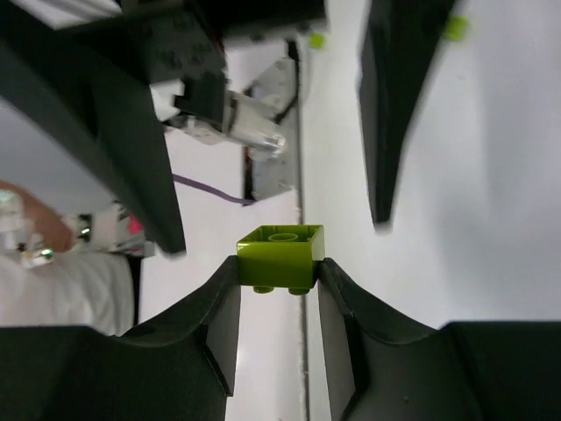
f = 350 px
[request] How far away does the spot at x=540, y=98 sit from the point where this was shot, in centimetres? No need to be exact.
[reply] About 25 centimetres.
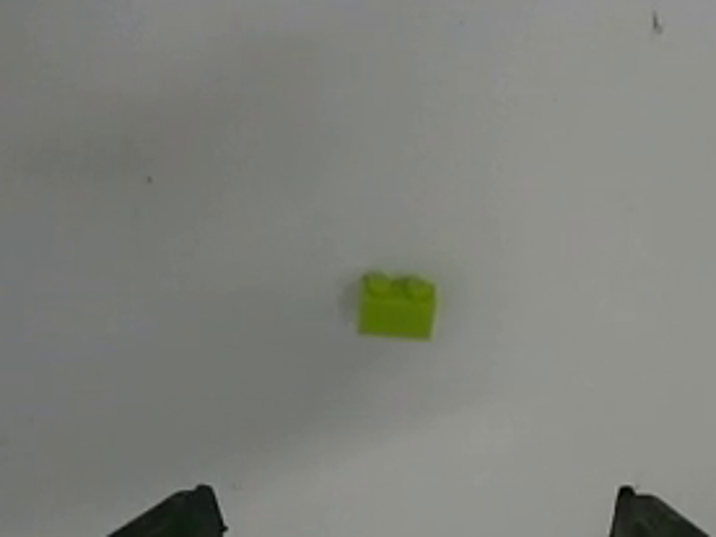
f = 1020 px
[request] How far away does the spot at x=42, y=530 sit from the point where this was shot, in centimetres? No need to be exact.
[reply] About 26 centimetres.
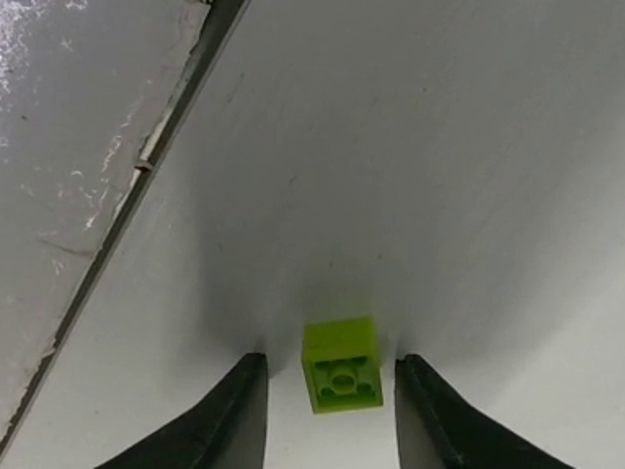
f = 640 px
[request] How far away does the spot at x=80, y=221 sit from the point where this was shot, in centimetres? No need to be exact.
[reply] About 13 centimetres.
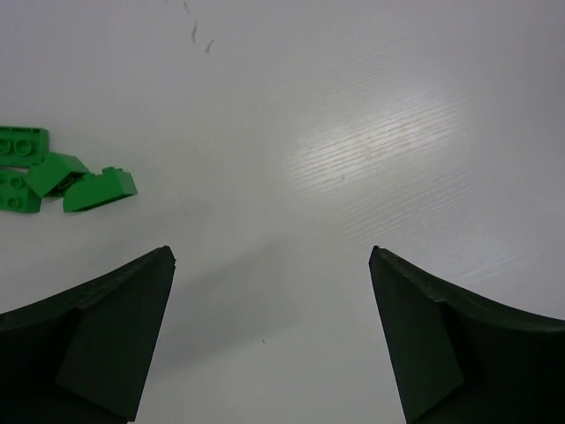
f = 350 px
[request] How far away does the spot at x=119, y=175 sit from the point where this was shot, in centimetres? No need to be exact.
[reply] About 27 centimetres.
